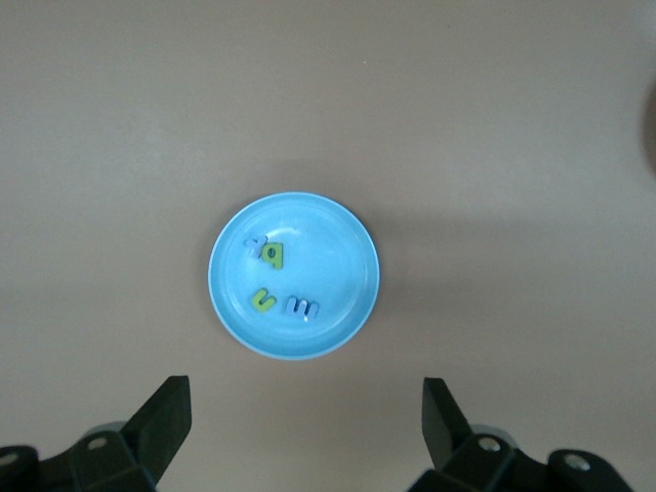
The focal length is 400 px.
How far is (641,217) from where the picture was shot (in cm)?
53.8

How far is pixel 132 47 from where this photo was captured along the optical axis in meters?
0.436

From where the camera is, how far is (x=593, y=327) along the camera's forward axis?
1.816 feet

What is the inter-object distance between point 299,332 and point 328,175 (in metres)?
0.196

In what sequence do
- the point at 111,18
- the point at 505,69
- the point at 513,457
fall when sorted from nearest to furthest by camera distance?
the point at 513,457, the point at 111,18, the point at 505,69

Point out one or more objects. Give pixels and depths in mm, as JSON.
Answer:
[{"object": "blue plate", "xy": [349, 241], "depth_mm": 487}]

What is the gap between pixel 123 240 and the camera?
18.22 inches

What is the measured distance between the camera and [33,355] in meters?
0.469

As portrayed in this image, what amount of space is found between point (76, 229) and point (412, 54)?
444 mm

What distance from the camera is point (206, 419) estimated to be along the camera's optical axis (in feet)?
1.657

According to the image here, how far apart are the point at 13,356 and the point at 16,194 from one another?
7.53 inches

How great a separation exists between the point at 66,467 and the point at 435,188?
46.4 cm

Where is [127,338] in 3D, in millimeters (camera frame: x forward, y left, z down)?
(479, 247, 107)

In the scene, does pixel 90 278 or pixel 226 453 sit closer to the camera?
pixel 90 278

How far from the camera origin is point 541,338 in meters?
0.546

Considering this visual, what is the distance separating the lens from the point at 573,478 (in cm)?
9.1

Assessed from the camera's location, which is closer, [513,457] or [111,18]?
[513,457]

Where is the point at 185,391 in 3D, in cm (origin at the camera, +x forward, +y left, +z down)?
(14.8, 5.5, 5.3)
